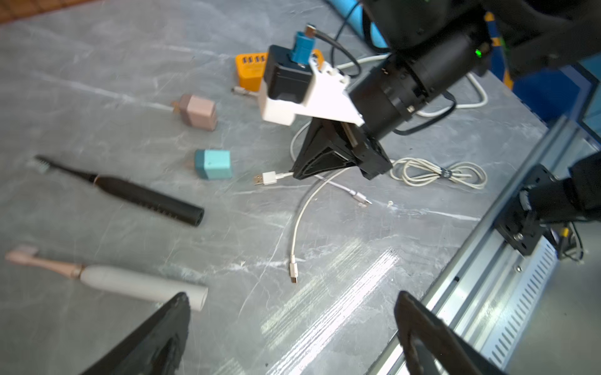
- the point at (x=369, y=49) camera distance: 461 millimetres
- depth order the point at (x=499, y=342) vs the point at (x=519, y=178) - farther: the point at (x=519, y=178)
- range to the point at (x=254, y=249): 287 millimetres
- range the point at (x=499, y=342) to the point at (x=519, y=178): 287 millimetres
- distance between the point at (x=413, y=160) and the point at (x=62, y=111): 560 millimetres
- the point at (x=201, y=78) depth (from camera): 363 millimetres
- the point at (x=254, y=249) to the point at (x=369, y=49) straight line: 457 millimetres
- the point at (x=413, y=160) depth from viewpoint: 380 millimetres
